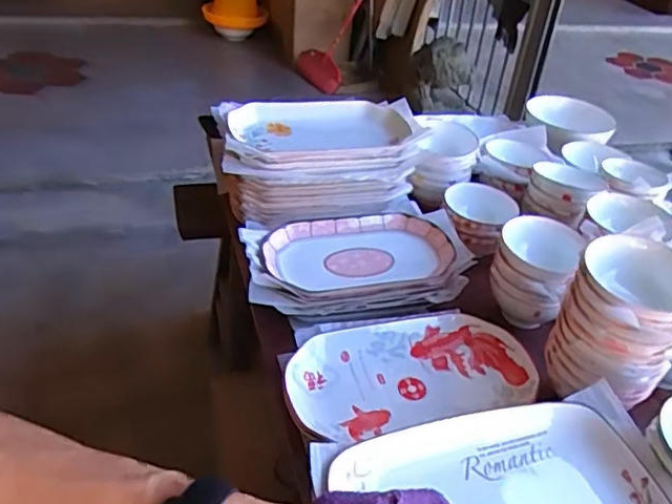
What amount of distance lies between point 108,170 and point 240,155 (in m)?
1.403

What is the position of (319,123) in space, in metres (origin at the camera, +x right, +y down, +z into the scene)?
(-0.028, -0.224, 1.063)

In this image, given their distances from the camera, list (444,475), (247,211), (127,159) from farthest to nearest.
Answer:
(127,159) → (247,211) → (444,475)

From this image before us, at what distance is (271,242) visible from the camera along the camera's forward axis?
2.914ft

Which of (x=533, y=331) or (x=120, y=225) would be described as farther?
(x=120, y=225)

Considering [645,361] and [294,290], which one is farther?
[294,290]

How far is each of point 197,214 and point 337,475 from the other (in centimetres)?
64.6

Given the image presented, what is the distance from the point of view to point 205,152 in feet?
7.261

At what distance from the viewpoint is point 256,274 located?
817 mm

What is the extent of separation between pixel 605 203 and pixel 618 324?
36.6 cm

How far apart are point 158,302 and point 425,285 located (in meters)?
1.143

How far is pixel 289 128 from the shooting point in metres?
1.042

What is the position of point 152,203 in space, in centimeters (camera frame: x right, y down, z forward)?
(-60.9, -16.3, 205.1)

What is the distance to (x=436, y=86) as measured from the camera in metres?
2.502

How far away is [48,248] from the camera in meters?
1.823

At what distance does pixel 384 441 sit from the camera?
0.575 metres

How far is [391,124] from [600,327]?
537 millimetres

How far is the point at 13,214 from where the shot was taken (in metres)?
1.859

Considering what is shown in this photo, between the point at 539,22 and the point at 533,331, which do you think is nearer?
the point at 533,331

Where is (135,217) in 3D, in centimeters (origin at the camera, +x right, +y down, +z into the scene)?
(-64.1, -11.0, 198.1)

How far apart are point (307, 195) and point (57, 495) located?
0.678 meters

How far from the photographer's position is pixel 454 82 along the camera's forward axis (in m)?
2.511

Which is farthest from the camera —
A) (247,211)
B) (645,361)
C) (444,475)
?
(247,211)
